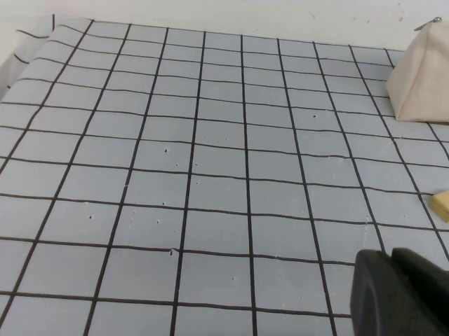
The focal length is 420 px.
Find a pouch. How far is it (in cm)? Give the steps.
Pixel: (421, 84)
Endpoints: (417, 34), (417, 121)
Size in pixels = 121 - 34 = 87 px
Physical size ≈ 8.7 cm
Distance from the camera = focal length · physical size / size in pixels = 420 · 8.7 / 87 = 42.0 cm
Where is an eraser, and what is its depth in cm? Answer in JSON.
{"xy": [440, 205], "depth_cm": 34.8}
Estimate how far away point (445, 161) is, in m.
0.404
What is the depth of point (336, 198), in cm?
35.1
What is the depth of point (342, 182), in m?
0.367
